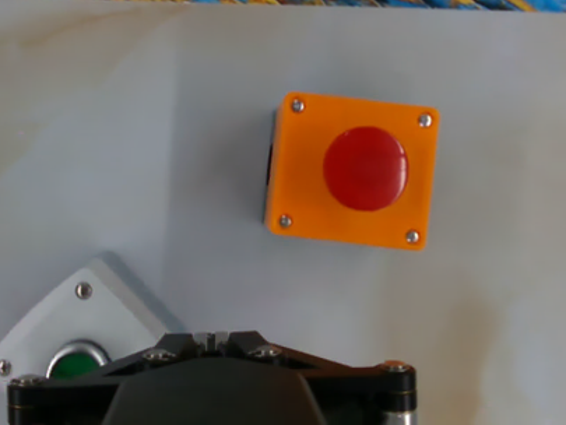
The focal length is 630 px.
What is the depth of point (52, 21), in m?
0.380
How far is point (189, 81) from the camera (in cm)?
38.1
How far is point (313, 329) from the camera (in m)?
0.381
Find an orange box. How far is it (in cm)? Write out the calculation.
Position in the image: (309, 214)
Endpoints: (272, 161), (433, 179)
Size in pixels = √((433 − 272)² + (179 − 161)²) = 162 px
Actual size ≈ 8.1 cm
Depth = focal length × actual size / size in pixels = 630 × 8.1 / 162 = 31.5 cm
